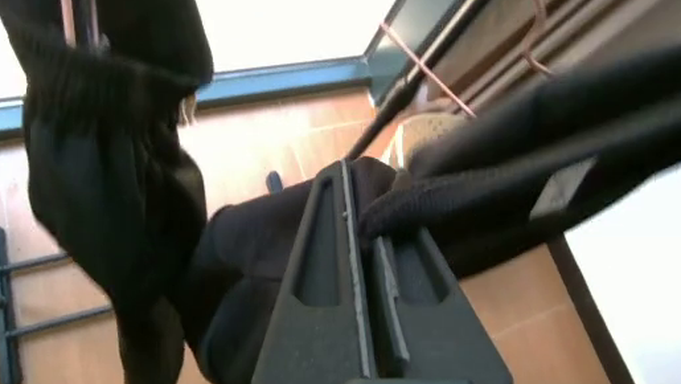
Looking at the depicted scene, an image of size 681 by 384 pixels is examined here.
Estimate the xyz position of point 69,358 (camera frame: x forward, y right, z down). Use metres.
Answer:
(1.005, -0.657, 0.403)

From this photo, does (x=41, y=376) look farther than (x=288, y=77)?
No

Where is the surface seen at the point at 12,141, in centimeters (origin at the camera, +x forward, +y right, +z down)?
(115.2, -91.6, -14.3)

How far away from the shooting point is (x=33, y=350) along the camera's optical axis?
0.99 metres

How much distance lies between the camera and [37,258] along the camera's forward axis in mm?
1060

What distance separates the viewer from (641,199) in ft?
3.90

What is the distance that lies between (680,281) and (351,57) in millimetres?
1192

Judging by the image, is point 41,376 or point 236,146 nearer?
point 41,376

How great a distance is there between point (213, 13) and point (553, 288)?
138.5 centimetres

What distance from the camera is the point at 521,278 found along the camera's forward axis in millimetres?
1452

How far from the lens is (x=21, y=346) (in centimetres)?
98.5

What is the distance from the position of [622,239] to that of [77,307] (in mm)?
1495

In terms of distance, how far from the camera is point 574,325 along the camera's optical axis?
1441 millimetres

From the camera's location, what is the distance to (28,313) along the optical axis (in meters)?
1.01

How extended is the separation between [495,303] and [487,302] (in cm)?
2.8

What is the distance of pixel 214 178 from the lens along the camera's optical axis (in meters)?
1.28

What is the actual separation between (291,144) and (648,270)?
109.6 centimetres

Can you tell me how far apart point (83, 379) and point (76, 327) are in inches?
4.93

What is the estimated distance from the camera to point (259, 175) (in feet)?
4.34

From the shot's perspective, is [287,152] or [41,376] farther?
[287,152]

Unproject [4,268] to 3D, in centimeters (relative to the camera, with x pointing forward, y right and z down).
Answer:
(102.4, -83.5, 18.9)
